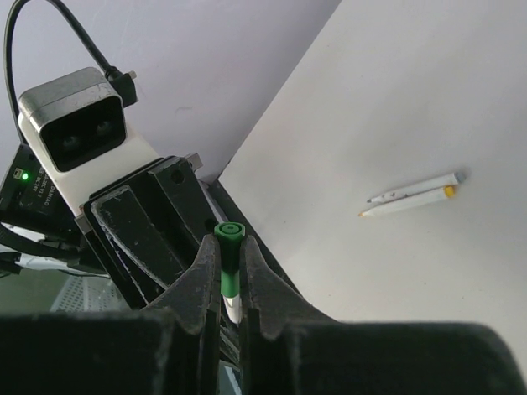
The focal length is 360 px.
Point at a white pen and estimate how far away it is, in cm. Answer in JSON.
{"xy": [449, 179], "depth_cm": 38.3}
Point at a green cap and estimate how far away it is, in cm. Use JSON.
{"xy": [229, 231], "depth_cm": 13.6}
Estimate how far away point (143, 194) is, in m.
0.20
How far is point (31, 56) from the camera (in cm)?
56.8
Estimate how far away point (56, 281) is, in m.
1.05
